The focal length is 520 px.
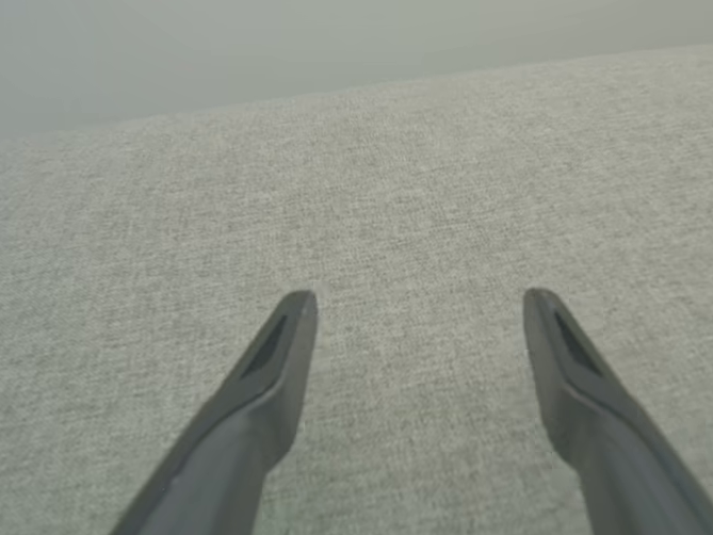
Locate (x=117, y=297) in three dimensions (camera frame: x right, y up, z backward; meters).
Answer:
(-0.068, -0.009, -0.154)

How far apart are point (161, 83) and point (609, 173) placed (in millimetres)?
457

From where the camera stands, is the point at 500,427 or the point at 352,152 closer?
the point at 500,427

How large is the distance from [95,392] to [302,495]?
2.38 inches

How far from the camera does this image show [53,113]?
52.1cm

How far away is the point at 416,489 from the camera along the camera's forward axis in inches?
3.94

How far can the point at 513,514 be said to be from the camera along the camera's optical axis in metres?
0.094

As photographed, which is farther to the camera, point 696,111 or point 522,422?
point 696,111

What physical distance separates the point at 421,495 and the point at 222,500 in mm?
45

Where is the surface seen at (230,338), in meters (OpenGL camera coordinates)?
(-0.032, -0.018, -0.136)

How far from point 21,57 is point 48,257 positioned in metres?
0.416

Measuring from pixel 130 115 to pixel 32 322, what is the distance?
432mm

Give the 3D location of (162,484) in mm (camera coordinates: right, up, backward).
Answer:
(-24, -27, -66)

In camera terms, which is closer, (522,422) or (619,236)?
(522,422)

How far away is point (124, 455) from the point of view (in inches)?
4.51

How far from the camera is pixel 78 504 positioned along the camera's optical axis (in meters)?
0.108

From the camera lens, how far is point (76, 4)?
46.1 centimetres

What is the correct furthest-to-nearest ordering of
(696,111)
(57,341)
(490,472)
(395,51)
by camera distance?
(395,51), (696,111), (57,341), (490,472)

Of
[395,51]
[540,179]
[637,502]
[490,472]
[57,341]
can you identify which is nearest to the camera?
[637,502]

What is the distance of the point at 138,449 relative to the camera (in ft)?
0.379

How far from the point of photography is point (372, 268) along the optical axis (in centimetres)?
14.9

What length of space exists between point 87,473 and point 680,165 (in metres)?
0.196

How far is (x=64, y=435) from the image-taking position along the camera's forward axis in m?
0.121
